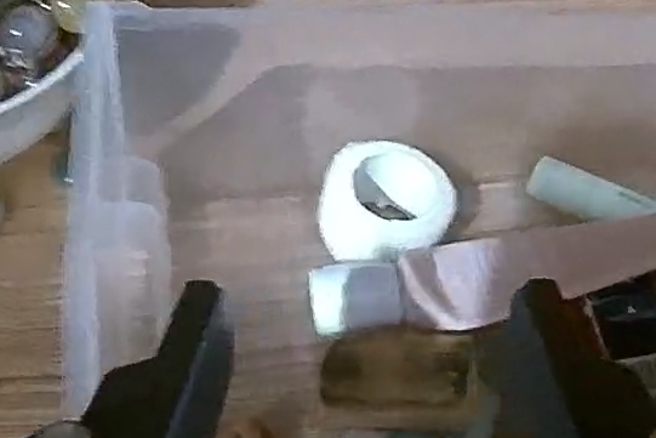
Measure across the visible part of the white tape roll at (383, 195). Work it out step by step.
Actual size ≈ 4.0 cm
Opposite edges: (319, 201), (455, 201)
Apparent size = 455 − 319 = 136 px
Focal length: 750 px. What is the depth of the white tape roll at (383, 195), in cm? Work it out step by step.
Depth = focal length × actual size / apparent size = 750 × 4.0 / 136 = 22.1 cm
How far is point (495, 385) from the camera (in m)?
0.185
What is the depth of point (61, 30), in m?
0.208
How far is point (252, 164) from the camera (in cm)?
23.1
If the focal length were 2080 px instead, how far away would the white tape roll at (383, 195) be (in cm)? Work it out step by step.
Depth = focal length × actual size / apparent size = 2080 × 4.0 / 136 = 61.2 cm
